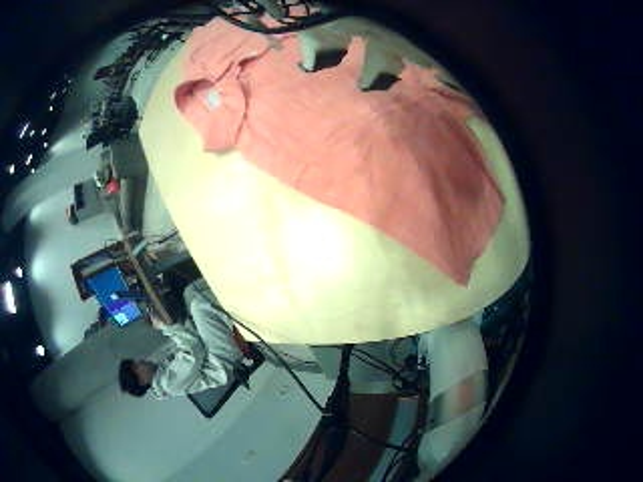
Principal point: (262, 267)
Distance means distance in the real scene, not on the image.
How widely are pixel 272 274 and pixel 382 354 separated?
1.461 ft

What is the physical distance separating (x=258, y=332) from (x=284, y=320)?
0.318 ft

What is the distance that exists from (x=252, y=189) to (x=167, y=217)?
2.33 metres

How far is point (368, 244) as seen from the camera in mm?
127

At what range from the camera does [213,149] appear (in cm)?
15.4

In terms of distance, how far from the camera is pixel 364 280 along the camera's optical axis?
0.14m

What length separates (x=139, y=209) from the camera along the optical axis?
8.217 feet

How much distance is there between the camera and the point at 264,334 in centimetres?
30.0

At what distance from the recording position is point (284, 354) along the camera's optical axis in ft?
5.37

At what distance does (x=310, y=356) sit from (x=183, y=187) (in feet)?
5.71

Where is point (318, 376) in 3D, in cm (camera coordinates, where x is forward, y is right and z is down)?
(132.1, 59.1, 116.8)

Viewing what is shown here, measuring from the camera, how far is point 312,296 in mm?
191

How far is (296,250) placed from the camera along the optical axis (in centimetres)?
17.7

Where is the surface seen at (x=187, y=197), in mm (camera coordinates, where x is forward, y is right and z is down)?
(261, -148, -138)

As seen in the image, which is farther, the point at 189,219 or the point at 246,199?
the point at 189,219

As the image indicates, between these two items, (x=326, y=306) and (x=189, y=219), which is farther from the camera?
(x=189, y=219)

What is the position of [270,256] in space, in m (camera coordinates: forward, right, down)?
(0.205, 0.010, -0.016)

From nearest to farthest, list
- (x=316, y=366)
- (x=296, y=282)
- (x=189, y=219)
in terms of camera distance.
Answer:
(x=296, y=282), (x=189, y=219), (x=316, y=366)

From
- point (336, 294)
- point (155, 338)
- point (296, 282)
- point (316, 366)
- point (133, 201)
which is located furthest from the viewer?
point (133, 201)

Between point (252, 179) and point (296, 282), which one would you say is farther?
point (296, 282)

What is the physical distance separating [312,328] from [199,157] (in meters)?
0.33

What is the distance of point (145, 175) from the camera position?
1888 millimetres

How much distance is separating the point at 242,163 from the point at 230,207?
0.215 feet
